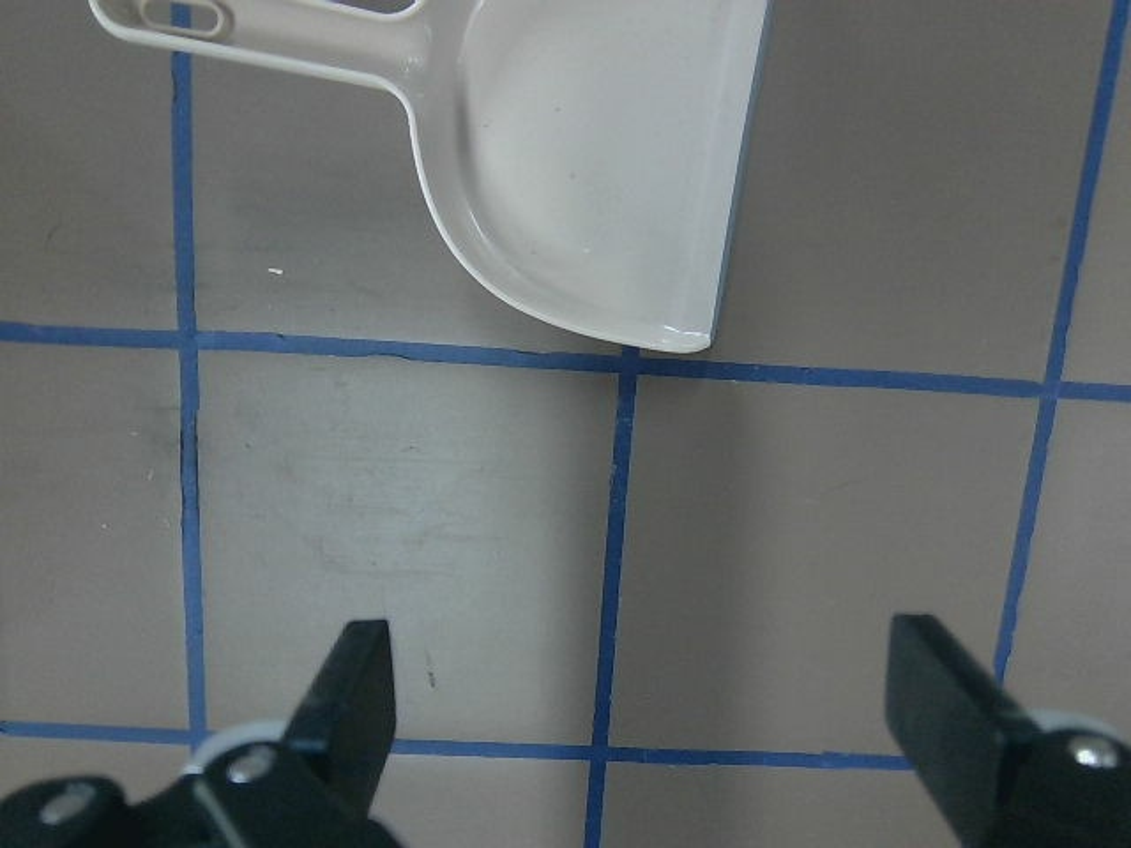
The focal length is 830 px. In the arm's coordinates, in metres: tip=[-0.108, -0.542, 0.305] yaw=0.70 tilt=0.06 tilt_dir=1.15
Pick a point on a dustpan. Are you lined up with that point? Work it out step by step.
Dustpan: pixel (578, 124)
Going straight down, the gripper lands at: (584, 393)
Gap right in the picture ~ 0.000 m
Gap up in the picture ~ 0.141 m
Picture right, in the arm's axes = (cos(yaw), sin(yaw)) = (cos(0.70), sin(0.70)) = (0.765, 0.644)
Picture up, in the arm's axes = (-sin(yaw), cos(yaw)) = (-0.644, 0.765)
Move = gap right * picture right + gap up * picture up = 0.000 * (0.765, 0.644) + 0.141 * (-0.644, 0.765) = (-0.091, 0.108) m
Target = tip + move = (-0.108, -0.542) + (-0.091, 0.108) = (-0.199, -0.434) m
Distance to move = sqrt((-0.091)**2 + 0.108**2) = 0.141 m
Lined up (within 0.02 m)? 0.141 >= 0.02, so no
